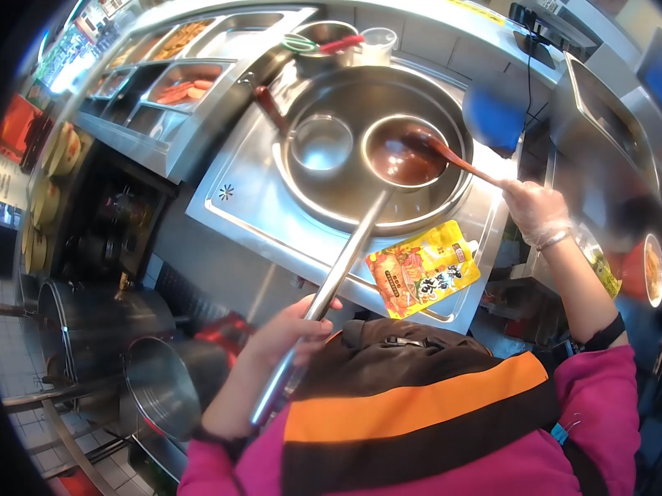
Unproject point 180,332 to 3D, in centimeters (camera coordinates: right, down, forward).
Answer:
(-81.2, 42.5, 112.1)

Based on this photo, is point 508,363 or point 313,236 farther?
point 313,236

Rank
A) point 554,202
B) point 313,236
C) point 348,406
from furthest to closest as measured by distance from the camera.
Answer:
1. point 313,236
2. point 554,202
3. point 348,406

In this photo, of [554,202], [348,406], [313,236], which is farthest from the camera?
[313,236]

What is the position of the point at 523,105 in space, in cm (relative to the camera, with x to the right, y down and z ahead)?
(50.4, -40.6, 46.1)

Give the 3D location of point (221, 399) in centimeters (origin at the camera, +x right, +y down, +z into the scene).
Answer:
(-15.3, 19.7, 27.1)

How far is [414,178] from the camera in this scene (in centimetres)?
48.5

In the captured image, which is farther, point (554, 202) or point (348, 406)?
point (554, 202)

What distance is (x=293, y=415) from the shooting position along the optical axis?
6.69 inches

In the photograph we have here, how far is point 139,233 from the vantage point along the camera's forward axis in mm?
1188

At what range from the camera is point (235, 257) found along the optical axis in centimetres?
120.5

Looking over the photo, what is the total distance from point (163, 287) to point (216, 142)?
3.565ft

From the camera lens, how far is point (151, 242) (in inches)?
50.40

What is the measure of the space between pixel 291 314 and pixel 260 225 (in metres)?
0.24

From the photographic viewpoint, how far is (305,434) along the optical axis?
0.15 metres

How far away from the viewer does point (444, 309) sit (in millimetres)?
421

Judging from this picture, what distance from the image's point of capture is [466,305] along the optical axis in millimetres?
415

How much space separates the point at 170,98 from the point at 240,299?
101.4cm

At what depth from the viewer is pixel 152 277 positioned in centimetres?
125.5

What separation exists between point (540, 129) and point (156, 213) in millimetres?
1790

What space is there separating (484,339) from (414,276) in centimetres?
93.5

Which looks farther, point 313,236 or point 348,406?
point 313,236

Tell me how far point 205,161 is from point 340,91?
0.37 metres
